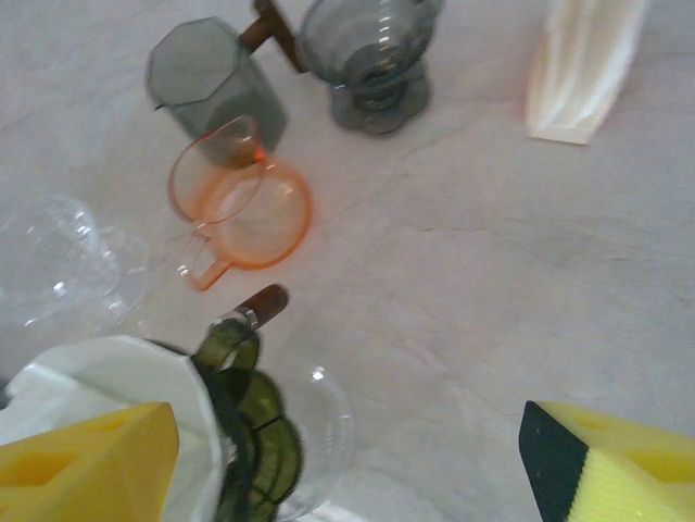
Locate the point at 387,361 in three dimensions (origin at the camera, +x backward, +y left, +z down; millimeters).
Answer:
(-331, -35, 77)

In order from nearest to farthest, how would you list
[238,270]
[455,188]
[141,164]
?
[455,188] → [238,270] → [141,164]

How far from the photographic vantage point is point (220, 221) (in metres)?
0.407

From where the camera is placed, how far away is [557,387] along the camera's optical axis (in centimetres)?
30.0

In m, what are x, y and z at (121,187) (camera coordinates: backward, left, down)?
(-0.437, 0.228, -0.077)

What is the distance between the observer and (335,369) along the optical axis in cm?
33.9

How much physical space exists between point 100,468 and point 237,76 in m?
0.317

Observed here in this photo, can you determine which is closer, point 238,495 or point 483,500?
point 238,495

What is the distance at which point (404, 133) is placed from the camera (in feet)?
1.251

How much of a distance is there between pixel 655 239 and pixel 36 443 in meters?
0.374

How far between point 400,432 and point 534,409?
0.812 feet

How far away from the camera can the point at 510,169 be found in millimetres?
351

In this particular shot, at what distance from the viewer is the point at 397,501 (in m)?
0.303

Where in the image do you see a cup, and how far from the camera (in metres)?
[261,218], 0.390 metres

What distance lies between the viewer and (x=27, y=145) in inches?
19.09

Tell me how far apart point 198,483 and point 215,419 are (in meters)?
0.021

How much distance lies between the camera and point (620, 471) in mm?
62

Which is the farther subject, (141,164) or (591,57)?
(141,164)
